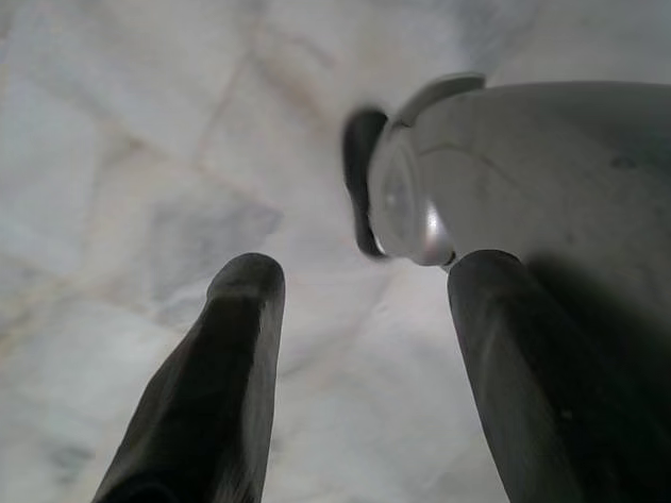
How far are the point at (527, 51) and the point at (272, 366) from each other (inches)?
About 23.2 in, straight-line.

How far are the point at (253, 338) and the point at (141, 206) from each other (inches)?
About 23.8 in, straight-line.

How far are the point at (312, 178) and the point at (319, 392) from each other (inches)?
About 13.7 in, straight-line.

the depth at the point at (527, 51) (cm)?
Somewhere near 53.9 cm.

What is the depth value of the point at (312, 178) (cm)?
Close to 59.1 cm.

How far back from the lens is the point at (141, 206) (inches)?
Somewhere near 24.0 in.

